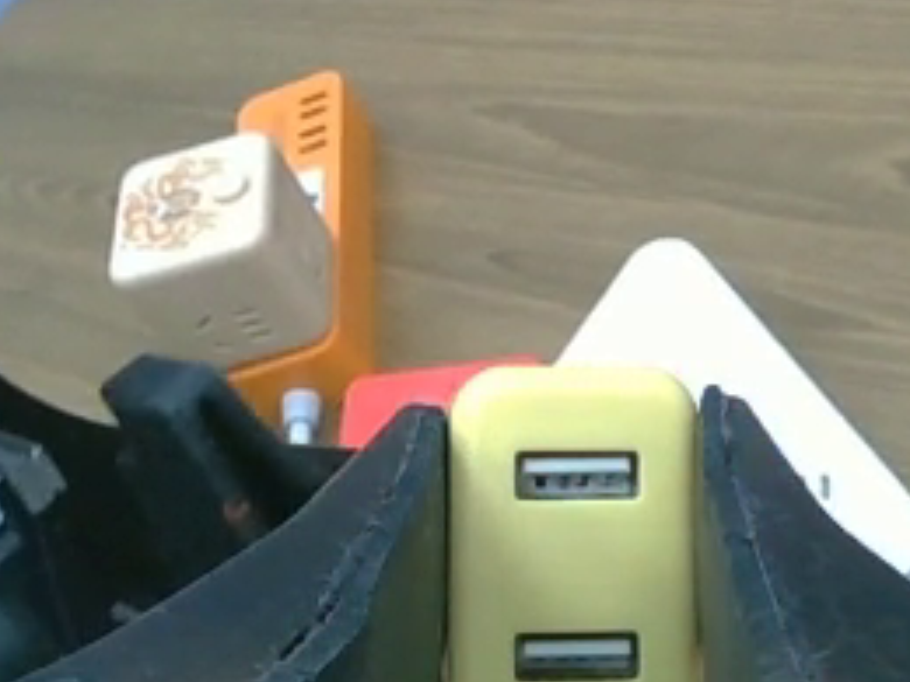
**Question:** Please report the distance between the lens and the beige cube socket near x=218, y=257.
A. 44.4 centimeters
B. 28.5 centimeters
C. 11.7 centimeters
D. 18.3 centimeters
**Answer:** A

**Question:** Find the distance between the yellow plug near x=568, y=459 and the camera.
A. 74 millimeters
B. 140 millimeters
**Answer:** B

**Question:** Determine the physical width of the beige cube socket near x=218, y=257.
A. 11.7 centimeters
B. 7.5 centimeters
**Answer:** B

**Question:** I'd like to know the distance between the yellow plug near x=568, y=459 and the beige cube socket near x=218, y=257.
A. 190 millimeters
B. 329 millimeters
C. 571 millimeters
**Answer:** B

